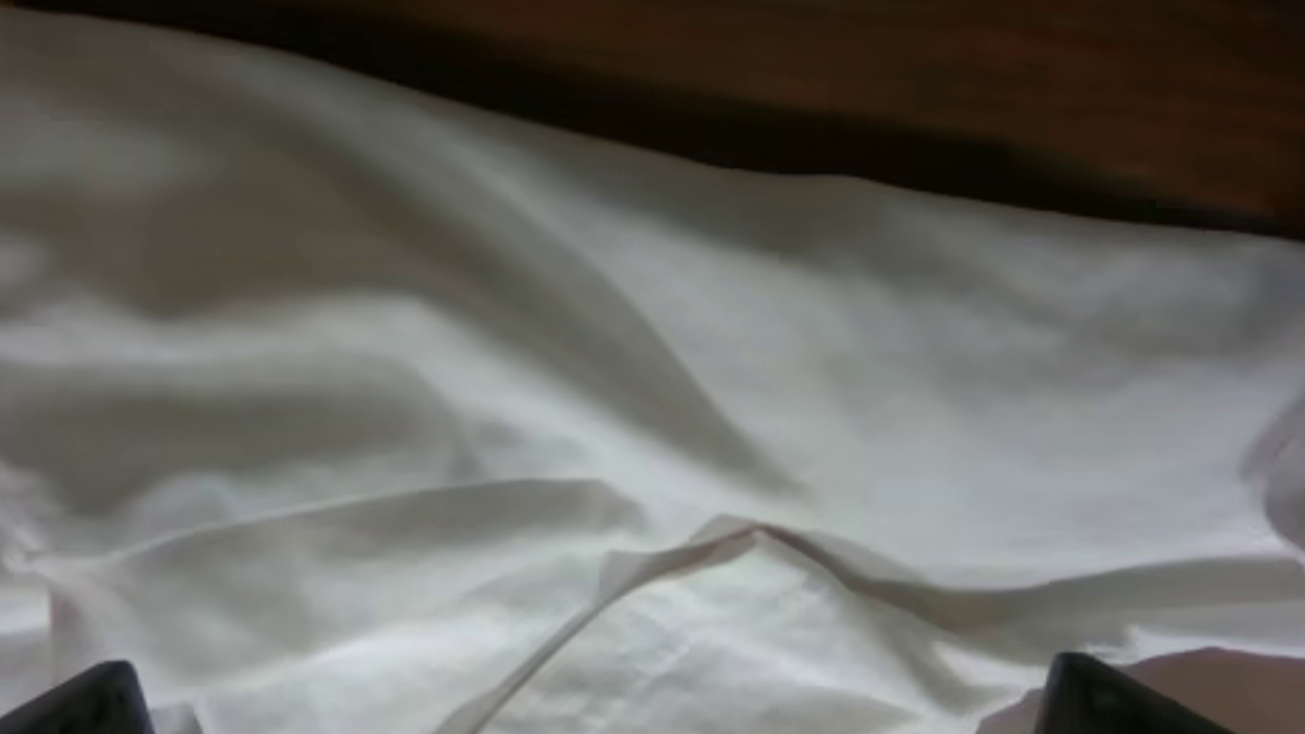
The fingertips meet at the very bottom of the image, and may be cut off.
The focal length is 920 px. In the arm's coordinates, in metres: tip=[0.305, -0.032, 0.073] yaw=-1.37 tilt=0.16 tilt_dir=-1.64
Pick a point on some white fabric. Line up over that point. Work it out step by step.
White fabric: at (583, 476)
Going straight down, the gripper lands at: (538, 410)
Gap right in the image ≈ 0.007 m
Gap up in the image ≈ -0.015 m
Image right, in the arm's axes = (cos(yaw), sin(yaw)) = (cos(-1.37), sin(-1.37)) = (0.199, -0.980)
Image up, in the arm's axes = (-sin(yaw), cos(yaw)) = (0.980, 0.199)
Move = gap right × image right + gap up × image up = 0.007 × (0.199, -0.980) + (-0.015) × (0.980, 0.199) = (-0.013, -0.010) m
Target = tip + move = (0.305, -0.032) + (-0.013, -0.010) = (0.292, -0.042) m
Distance to move = √((-0.013)² + (-0.010)²) = 0.016 m
Lined up already (within 0.02 m)? 0.016 < 0.02, so yes
